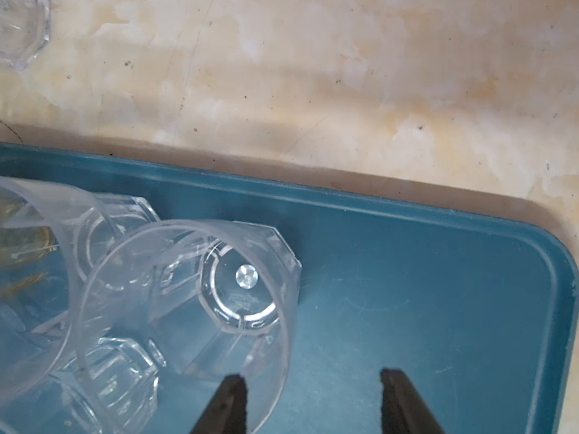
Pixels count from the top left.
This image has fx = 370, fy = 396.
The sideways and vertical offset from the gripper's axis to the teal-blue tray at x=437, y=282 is 72 millimeters to the right and 50 millimeters down.
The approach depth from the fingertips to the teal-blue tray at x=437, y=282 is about 110 millimeters.
